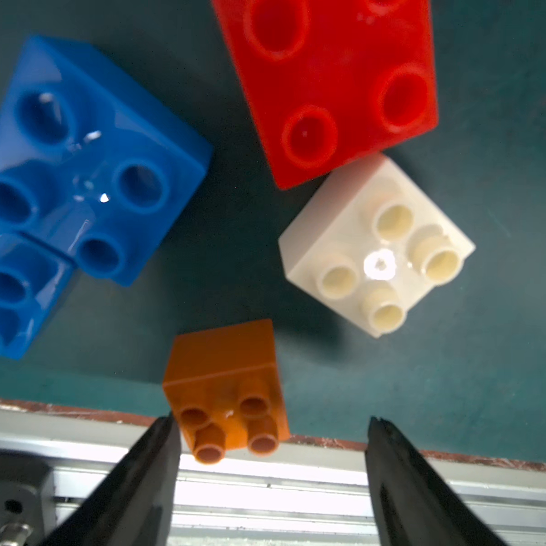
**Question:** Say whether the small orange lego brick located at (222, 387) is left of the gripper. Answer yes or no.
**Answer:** yes

